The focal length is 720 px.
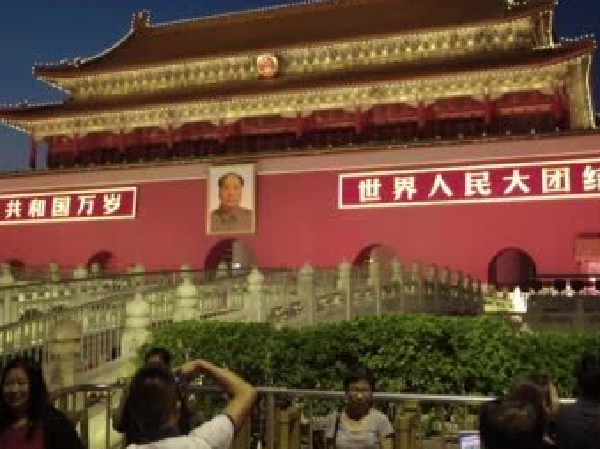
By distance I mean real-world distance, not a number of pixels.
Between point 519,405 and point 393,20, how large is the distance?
2586cm

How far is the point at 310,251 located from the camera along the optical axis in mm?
21717

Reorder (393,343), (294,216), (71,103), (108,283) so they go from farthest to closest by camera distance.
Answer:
1. (71,103)
2. (294,216)
3. (108,283)
4. (393,343)

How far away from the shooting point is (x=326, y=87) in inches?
953

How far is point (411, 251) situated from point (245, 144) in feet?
29.6

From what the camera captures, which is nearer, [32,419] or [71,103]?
[32,419]

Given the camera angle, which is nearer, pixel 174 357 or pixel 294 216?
pixel 174 357

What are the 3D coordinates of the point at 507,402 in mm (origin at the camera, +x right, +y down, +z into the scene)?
(663, 569, 2315)

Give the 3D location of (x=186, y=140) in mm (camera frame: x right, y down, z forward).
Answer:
(-4406, -3278, 27746)

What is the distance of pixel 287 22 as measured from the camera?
97.1 feet

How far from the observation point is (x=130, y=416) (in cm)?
271

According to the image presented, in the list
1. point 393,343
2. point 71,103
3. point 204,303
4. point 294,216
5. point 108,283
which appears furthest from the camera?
point 71,103

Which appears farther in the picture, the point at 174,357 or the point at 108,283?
the point at 108,283

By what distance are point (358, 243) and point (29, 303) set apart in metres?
10.4

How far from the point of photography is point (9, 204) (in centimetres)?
2593

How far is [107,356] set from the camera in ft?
32.1

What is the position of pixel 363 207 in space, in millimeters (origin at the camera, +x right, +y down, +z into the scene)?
(1886, -505, 21181)

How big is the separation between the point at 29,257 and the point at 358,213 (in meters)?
12.1

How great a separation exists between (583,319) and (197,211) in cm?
1320

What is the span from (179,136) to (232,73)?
328cm

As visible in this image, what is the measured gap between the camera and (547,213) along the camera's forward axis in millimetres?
19040

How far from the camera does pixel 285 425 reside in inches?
177

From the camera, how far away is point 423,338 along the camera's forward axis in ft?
26.0
